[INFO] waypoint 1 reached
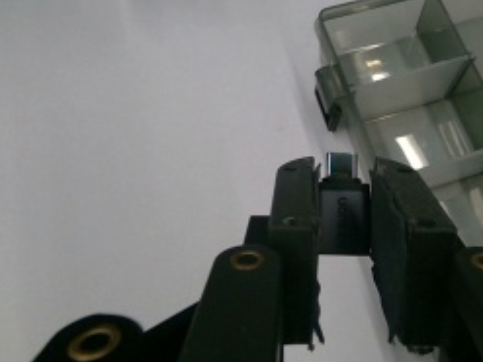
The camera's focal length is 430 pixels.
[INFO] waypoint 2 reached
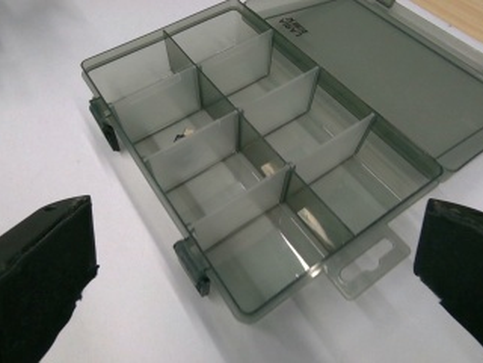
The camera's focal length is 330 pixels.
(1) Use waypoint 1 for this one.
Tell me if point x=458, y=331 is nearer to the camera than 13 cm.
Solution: Yes.
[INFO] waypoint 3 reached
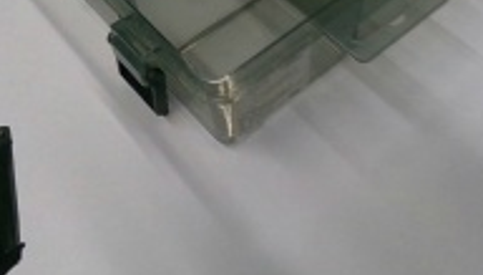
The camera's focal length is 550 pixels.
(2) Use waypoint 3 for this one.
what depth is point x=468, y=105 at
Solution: 20.0 cm, roughly.
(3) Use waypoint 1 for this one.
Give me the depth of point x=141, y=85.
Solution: Estimated at 26.8 cm.
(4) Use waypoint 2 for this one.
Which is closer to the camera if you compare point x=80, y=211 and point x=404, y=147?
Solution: It's point x=80, y=211.
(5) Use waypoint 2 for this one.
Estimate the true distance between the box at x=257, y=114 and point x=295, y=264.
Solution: Roughly 9.5 cm in a straight line.
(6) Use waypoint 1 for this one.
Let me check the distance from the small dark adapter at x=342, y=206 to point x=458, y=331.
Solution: Approximately 3.8 cm.
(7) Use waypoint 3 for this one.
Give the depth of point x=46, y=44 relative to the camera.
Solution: Looks like 22.6 cm.
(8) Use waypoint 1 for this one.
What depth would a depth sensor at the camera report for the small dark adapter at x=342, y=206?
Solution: The small dark adapter at x=342, y=206 sits about 9.7 cm away.
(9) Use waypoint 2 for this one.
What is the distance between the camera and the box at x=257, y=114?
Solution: Maybe 21.1 cm.
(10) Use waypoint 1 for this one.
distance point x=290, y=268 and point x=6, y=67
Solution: My estimate is 27.6 cm.
